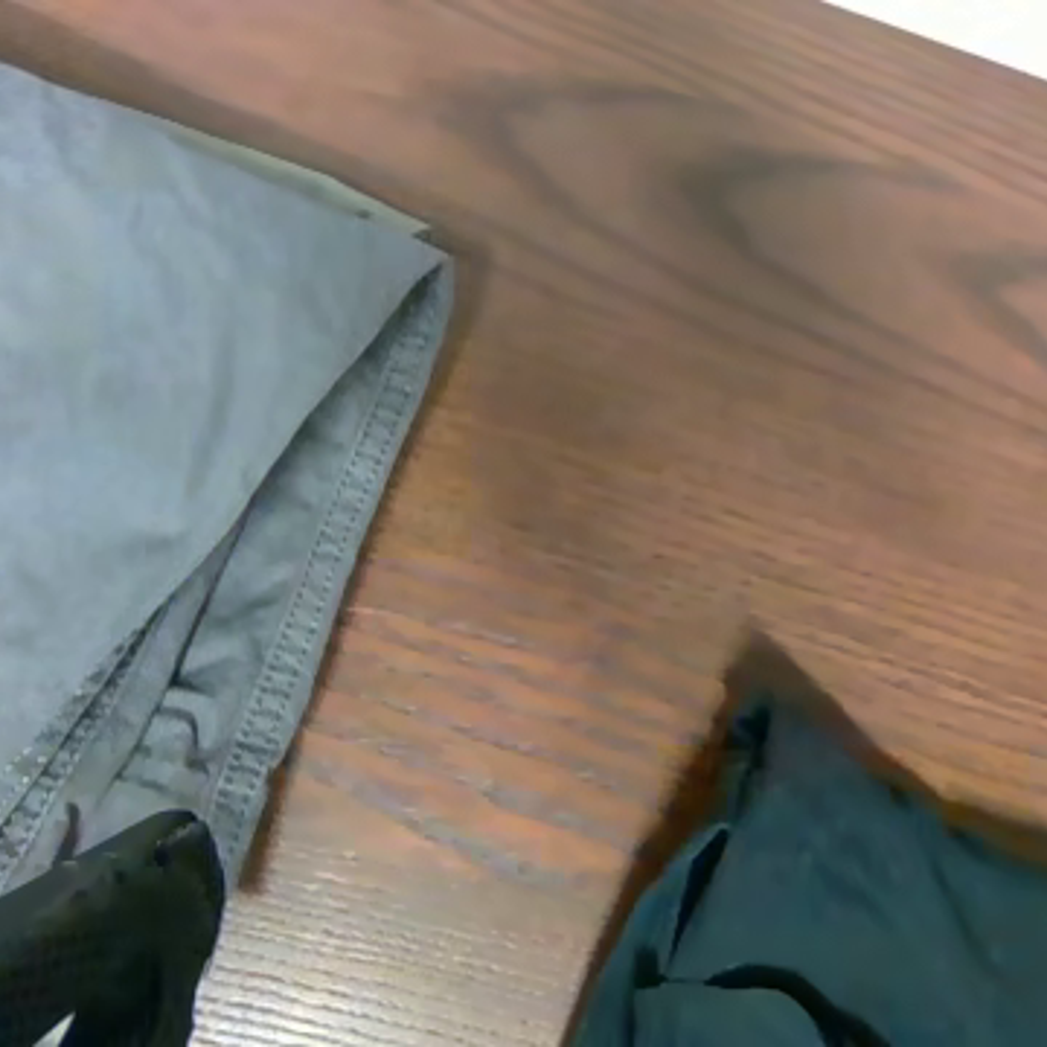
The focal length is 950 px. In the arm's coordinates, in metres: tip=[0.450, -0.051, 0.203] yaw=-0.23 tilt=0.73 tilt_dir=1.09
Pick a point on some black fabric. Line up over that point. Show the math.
Black fabric: at (836, 926)
Spot straight below the gripper: (517, 791)
Offset right in the image: about 0.101 m
Offset up in the image: about -0.041 m
Image right, in the arm's axes = (cos(yaw), sin(yaw)) = (cos(-0.23), sin(-0.23)) = (0.974, -0.228)
Image up, in the arm's axes = (-sin(yaw), cos(yaw)) = (0.228, 0.974)
Move = offset right * image right + offset up * image up = 0.101 * (0.974, -0.228) + (-0.041) * (0.228, 0.974) = (0.089, -0.063) m
Goal = tip + move = (0.450, -0.051) + (0.089, -0.063) = (0.539, -0.114) m
Distance to move = sqrt(0.089^2 + (-0.063)^2) = 0.109 m
Lined up already (within 0.02 m)? 0.109 >= 0.02, so no
